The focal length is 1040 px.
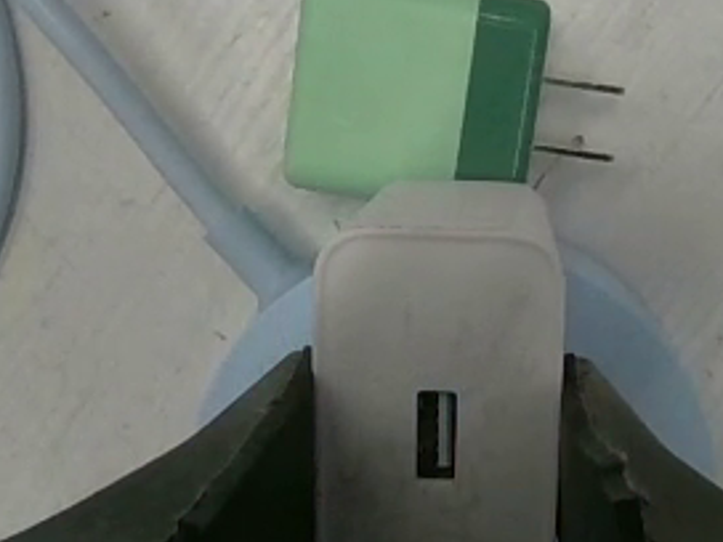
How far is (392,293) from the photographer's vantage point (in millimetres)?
129

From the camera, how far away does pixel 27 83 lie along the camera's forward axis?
22.1 cm

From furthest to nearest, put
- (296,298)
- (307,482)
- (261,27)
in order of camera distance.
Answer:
(261,27) → (296,298) → (307,482)

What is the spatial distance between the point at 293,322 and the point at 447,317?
70mm

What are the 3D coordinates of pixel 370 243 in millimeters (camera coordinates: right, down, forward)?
(1, -3, 128)

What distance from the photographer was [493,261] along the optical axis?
12.6cm

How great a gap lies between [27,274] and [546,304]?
0.453 ft

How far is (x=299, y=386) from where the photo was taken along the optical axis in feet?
0.43

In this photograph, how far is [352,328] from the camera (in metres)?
0.13

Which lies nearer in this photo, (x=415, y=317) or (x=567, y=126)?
(x=415, y=317)

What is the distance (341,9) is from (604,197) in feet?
0.22

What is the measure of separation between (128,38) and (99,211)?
36 mm

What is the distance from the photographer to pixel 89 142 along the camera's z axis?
8.74 inches

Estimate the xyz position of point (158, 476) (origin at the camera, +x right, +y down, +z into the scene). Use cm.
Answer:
(-1.9, 2.0, 10.2)

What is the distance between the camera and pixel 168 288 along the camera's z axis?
0.740 ft

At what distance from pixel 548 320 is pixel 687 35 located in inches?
4.08

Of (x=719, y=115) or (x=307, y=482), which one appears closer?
(x=307, y=482)

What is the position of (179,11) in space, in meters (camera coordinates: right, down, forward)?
(-0.036, -0.052, 0.215)

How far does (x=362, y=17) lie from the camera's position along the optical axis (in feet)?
0.61

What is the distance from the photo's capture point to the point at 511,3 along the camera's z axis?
18.2cm

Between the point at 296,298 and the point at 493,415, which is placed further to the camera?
the point at 296,298

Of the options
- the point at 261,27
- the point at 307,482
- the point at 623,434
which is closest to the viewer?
the point at 623,434

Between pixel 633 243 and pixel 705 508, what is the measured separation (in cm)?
12.9
